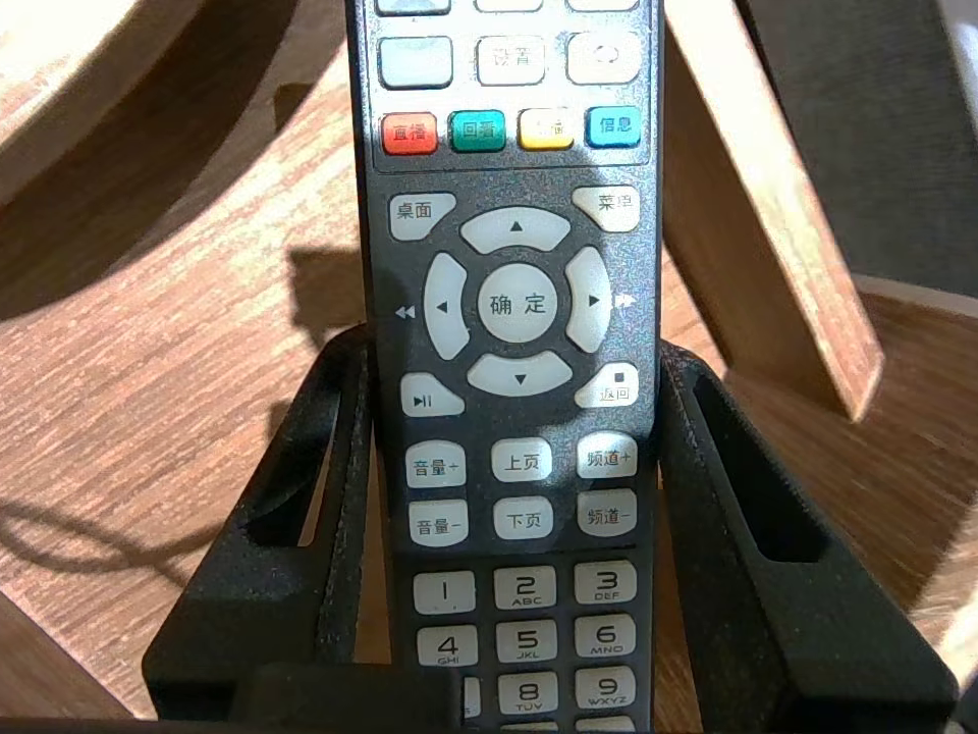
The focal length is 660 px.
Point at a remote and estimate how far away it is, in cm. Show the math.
Location: (502, 85)
Edge pixels: (373, 365), (656, 365)
Size in pixels = 656 - 373 = 283 px
True size ≈ 3.9 cm
Distance = focal length · true size / size in pixels = 660 · 3.9 / 283 = 9.1 cm
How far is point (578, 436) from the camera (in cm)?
9.3
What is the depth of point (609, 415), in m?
0.093
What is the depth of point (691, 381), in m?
0.093
